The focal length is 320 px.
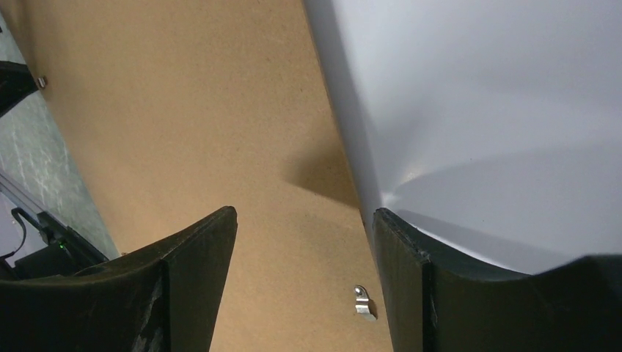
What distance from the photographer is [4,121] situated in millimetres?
457

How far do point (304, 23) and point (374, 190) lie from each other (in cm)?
8.5

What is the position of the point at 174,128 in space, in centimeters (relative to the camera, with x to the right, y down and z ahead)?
(-9.2, -3.0, 20.5)

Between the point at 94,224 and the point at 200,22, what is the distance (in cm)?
37.4

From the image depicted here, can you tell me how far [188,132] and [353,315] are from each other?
0.489 ft

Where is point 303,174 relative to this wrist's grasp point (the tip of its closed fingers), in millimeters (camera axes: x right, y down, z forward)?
(-1, -18, 13)

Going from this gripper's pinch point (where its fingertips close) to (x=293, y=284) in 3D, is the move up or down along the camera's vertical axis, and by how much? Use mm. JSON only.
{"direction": "down", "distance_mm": 50}

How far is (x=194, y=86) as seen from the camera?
18.0 cm

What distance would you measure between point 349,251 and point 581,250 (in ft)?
0.320

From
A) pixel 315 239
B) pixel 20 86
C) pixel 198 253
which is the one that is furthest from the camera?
pixel 20 86

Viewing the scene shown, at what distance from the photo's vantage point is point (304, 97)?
0.477 ft

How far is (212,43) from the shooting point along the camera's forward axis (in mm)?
160

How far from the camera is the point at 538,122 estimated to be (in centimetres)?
11.7

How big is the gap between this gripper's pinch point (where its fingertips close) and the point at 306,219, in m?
0.025

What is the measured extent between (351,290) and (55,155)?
0.428 metres

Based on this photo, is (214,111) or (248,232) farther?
(248,232)

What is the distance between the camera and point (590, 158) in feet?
0.369

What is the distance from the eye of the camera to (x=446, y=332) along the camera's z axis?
0.067m

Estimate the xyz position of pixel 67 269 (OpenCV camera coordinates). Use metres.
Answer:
(-0.361, 0.137, 0.456)

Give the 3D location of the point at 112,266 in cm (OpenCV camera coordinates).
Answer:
(-5.1, 2.3, 7.9)

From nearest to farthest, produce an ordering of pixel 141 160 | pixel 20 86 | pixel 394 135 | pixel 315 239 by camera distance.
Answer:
pixel 394 135
pixel 315 239
pixel 141 160
pixel 20 86

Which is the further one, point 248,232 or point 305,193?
point 248,232

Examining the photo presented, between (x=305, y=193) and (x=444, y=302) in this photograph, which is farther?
(x=305, y=193)

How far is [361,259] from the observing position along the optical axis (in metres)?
0.164

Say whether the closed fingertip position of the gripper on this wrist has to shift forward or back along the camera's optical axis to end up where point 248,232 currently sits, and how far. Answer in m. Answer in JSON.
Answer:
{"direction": "forward", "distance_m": 0.055}

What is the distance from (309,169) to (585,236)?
11.7 cm

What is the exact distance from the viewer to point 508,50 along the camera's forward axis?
0.114m
